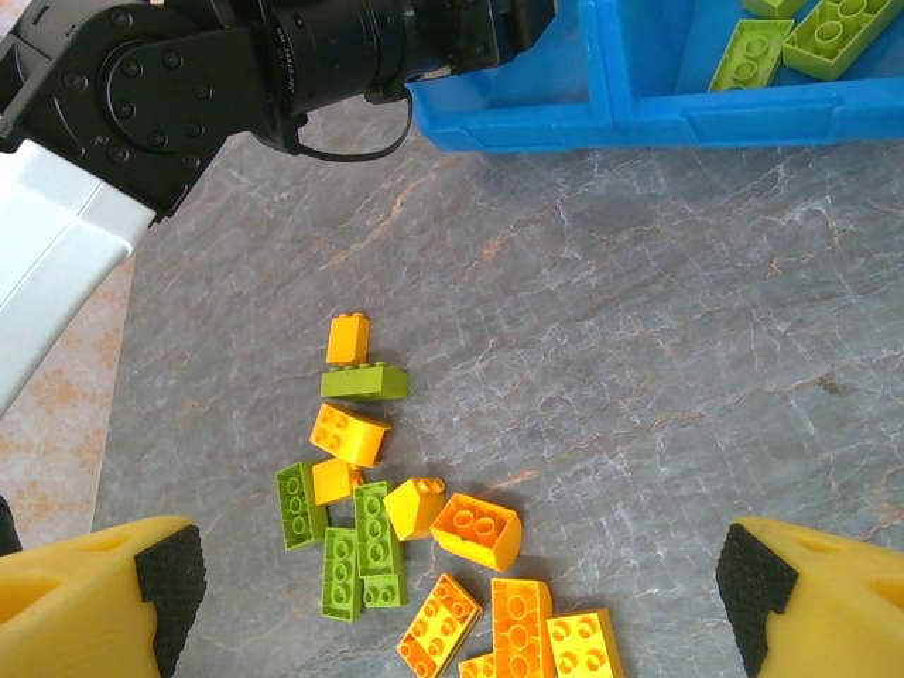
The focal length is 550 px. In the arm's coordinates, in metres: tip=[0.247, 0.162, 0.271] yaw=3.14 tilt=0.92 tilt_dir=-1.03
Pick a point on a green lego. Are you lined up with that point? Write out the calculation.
Green lego: at (302, 516)
Where the gripper would land if it went straight down: (723, 513)
Offset right in the image ≈ -0.306 m
Offset up in the image ≈ -0.003 m
Image right, in the arm's axes = (cos(yaw), sin(yaw)) = (cos(3.14), sin(3.14)) = (-1.000, 0.002)
Image up, in the arm's axes = (-sin(yaw), cos(yaw)) = (-0.002, -1.000)
Move = offset right × image right + offset up × image up = -0.306 × (-1.000, 0.002) + (-0.003) × (-0.002, -1.000) = (0.306, 0.002) m
New position = tip + move = (0.247, 0.162) + (0.306, 0.002) = (0.553, 0.164) m
Distance to move = √(0.306² + 0.002²) = 0.306 m
Lined up (within 0.02 m)? 0.306 ≥ 0.02, so no
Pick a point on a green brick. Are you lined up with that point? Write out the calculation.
Green brick: at (353, 382)
Where the gripper would land if it went straight down: (723, 513)
Offset right in the image ≈ -0.244 m
Offset up in the image ≈ 0.096 m
Image right, in the arm's axes = (cos(yaw), sin(yaw)) = (cos(3.14), sin(3.14)) = (-1.000, 0.002)
Image up, in the arm's axes = (-sin(yaw), cos(yaw)) = (-0.002, -1.000)
Move = offset right × image right + offset up × image up = -0.244 × (-1.000, 0.002) + 0.096 × (-0.002, -1.000) = (0.244, -0.096) m
New position = tip + move = (0.247, 0.162) + (0.244, -0.096) = (0.491, 0.066) m
Distance to move = √(0.244² + (-0.096)²) = 0.262 m
Lined up (within 0.02 m)? 0.262 ≥ 0.02, so no
